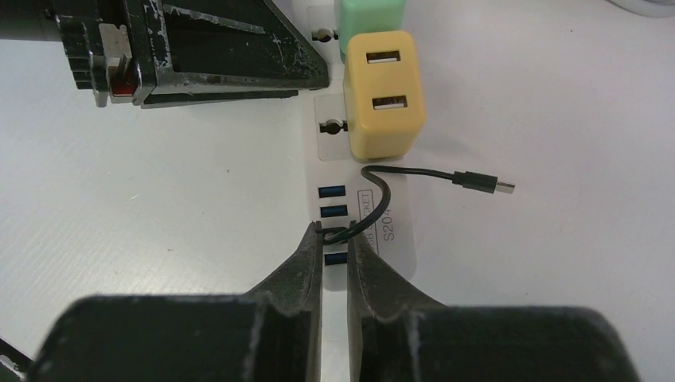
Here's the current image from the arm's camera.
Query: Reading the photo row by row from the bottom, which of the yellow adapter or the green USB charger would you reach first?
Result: the yellow adapter
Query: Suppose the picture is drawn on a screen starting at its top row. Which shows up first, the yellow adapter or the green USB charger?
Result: the green USB charger
